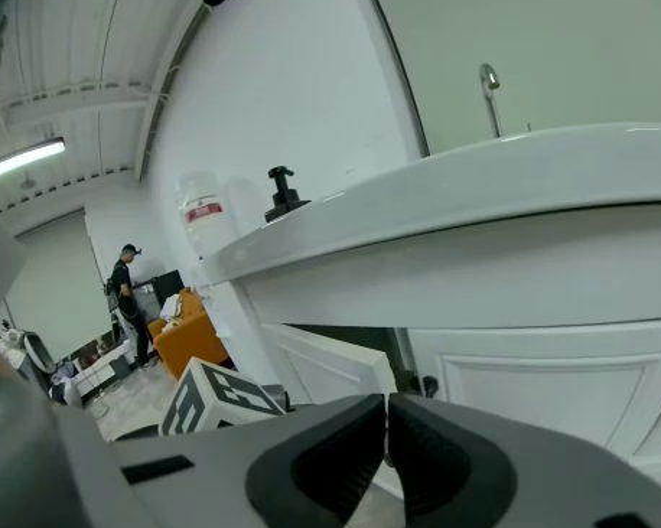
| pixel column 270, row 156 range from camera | 39.1 inches |
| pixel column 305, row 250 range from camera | 8.5 inches |
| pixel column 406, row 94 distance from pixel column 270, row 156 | 24.9 inches |
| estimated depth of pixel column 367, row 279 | 8.3 inches |
